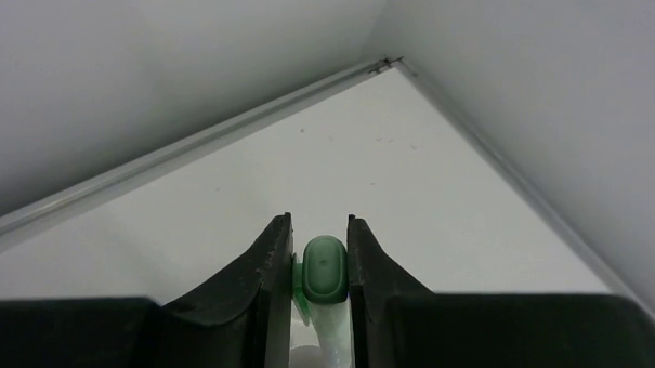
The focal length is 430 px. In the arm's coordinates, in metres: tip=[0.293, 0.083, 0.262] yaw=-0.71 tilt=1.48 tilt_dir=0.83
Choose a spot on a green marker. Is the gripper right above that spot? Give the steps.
Green marker: pixel (324, 267)
Going straight down, the gripper lands at: (220, 365)
Offset right in the image: about -0.004 m
Offset up in the image: about -0.021 m, ignoring height (the point only appears above the landing spot because of the viewpoint)
Image right, in the arm's axes = (cos(yaw), sin(yaw)) = (cos(-0.71), sin(-0.71)) = (0.758, -0.652)
Image up, in the arm's axes = (-sin(yaw), cos(yaw)) = (0.652, 0.758)
Move = offset right * image right + offset up * image up = -0.004 * (0.758, -0.652) + (-0.021) * (0.652, 0.758) = (-0.017, -0.013) m
Goal = tip + move = (0.293, 0.083) + (-0.017, -0.013) = (0.276, 0.070) m
Length of the move = sqrt((-0.017)^2 + (-0.013)^2) = 0.021 m
Lined up (within 0.02 m)? 0.021 >= 0.02, so no
